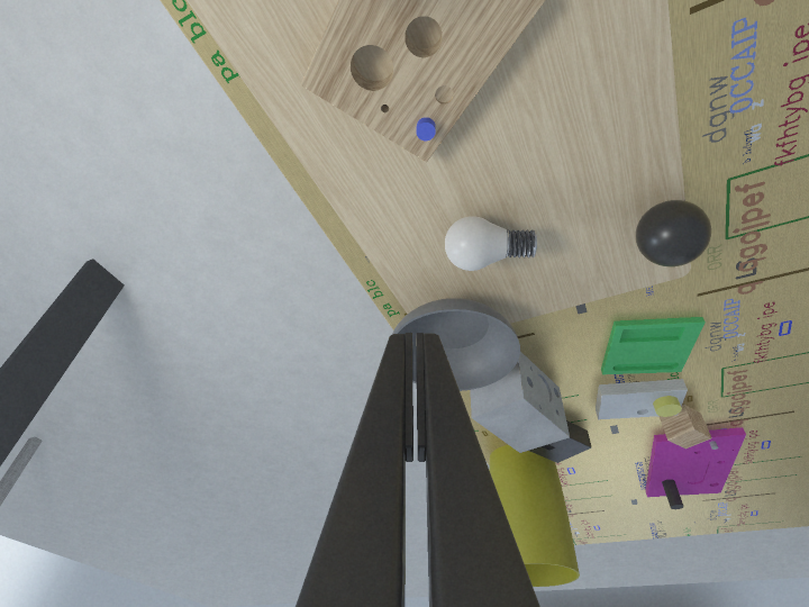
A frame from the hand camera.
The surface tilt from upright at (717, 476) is 90 degrees.
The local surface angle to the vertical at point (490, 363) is 33 degrees.
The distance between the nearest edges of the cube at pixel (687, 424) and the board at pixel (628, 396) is 0.01 m.
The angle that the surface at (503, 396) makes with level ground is 90 degrees.
